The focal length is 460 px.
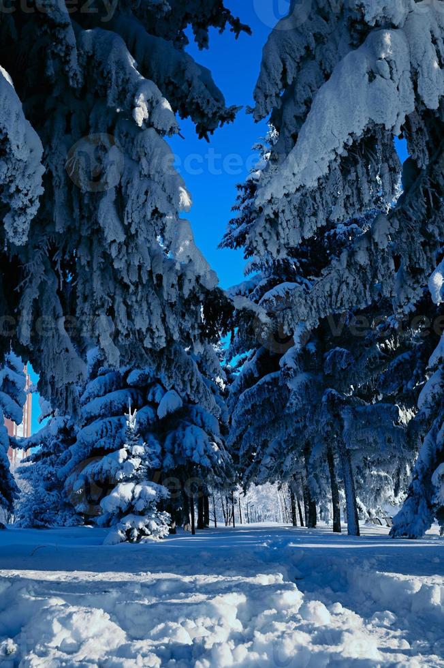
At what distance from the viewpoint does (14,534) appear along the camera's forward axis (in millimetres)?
12555

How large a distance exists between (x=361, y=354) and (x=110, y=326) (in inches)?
400

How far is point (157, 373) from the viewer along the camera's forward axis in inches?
264

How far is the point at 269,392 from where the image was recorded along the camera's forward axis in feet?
50.4

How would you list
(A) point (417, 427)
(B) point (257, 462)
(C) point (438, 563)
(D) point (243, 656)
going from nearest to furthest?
(D) point (243, 656) < (C) point (438, 563) < (A) point (417, 427) < (B) point (257, 462)

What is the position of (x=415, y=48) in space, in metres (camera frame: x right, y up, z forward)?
(1.48, 2.19, 3.50)

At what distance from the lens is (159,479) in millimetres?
16609

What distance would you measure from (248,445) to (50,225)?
42.8ft

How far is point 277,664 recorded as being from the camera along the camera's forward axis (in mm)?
1939

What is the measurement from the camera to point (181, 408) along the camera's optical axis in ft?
58.0

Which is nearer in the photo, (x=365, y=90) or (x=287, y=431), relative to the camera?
(x=365, y=90)

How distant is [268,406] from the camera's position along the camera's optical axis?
15.6 m

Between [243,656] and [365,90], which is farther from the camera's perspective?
[365,90]

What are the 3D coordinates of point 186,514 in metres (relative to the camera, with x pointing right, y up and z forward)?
(-1.63, -8.41, 21.27)

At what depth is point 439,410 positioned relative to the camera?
8711 mm

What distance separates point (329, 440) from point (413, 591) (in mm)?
12662

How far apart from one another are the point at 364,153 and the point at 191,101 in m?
2.18

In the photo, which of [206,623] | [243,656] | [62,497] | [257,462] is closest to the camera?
[243,656]

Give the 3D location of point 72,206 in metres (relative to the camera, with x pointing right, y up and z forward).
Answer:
(-1.66, 1.42, 5.07)

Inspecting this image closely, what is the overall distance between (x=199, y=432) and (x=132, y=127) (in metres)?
12.9

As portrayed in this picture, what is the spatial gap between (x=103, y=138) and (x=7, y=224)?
144cm

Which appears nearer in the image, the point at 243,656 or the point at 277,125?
the point at 243,656

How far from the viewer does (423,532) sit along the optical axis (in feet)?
28.2
